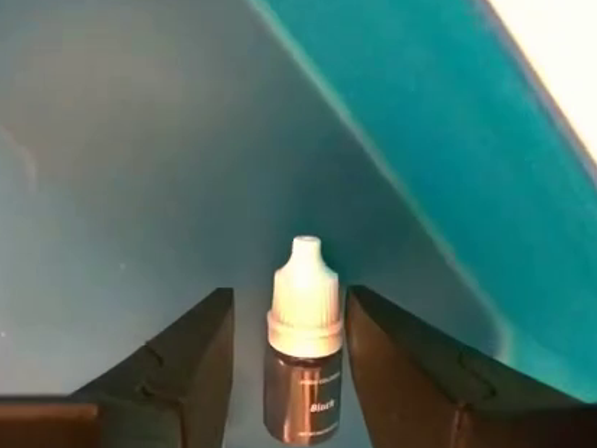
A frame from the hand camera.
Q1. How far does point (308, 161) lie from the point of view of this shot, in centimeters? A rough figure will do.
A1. 11 cm

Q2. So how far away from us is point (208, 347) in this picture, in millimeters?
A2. 74 mm

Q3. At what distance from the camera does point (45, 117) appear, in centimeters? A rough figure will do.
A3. 10 cm

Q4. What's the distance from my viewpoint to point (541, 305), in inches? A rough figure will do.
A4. 5 in

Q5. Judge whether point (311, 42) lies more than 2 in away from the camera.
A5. Yes

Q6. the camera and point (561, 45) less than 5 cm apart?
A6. No

